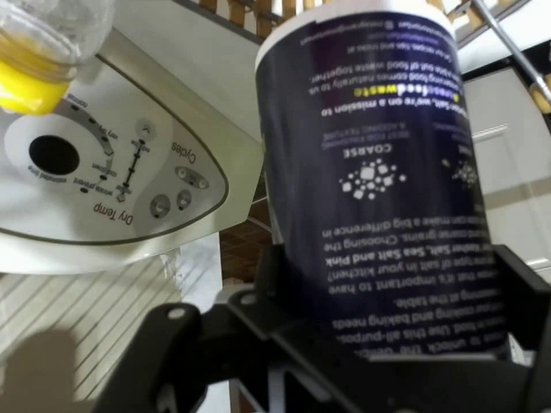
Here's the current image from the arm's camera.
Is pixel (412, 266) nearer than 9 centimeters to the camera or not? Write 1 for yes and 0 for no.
0
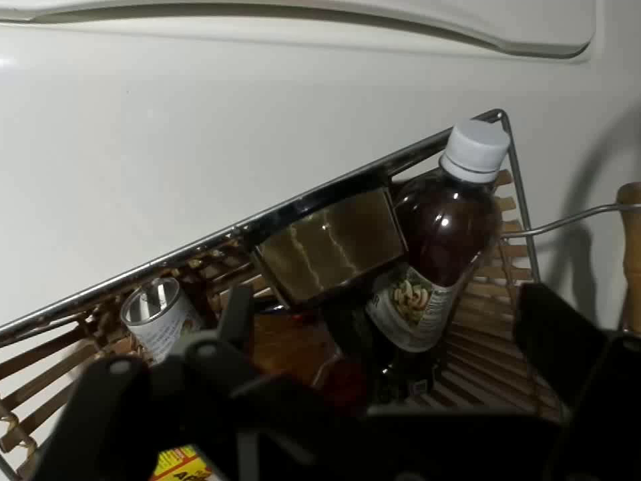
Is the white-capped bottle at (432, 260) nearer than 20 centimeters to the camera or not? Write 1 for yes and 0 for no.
0
